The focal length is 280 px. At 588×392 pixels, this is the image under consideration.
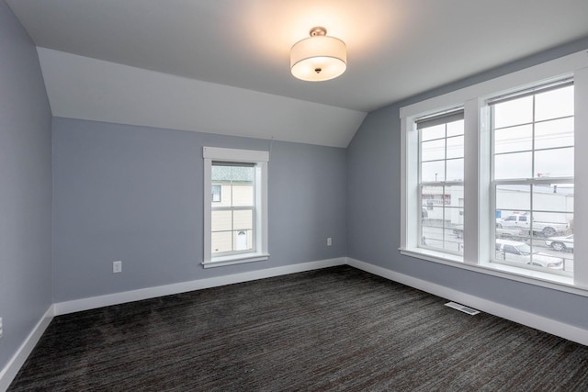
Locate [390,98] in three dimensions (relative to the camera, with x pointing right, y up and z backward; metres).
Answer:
(1.27, 1.27, -3.66)

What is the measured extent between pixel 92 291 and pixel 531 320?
4.36 metres

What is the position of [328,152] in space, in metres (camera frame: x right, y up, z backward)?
(0.57, 0.71, -4.62)

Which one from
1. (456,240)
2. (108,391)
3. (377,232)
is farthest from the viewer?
(377,232)

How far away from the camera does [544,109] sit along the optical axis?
8.51 feet

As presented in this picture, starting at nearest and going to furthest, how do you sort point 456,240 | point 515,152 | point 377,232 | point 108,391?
point 108,391
point 515,152
point 456,240
point 377,232

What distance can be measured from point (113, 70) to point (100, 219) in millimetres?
1559

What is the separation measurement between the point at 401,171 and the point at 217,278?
2.84m

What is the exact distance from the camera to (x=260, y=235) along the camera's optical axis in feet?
13.4

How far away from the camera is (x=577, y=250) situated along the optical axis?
2.30m

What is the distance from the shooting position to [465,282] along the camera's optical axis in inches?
121

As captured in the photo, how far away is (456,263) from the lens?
123 inches

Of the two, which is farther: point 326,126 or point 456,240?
point 326,126

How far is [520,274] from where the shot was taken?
8.54ft

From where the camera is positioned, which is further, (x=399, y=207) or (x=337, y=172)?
(x=337, y=172)

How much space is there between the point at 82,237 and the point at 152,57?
2001 mm

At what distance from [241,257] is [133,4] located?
116 inches

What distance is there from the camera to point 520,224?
276 cm

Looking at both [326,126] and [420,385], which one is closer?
[420,385]

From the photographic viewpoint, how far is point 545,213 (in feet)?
8.51

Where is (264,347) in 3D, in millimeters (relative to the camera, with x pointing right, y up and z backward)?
(-242, -1228, -2266)

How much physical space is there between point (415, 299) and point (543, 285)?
116cm

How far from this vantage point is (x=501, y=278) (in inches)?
109
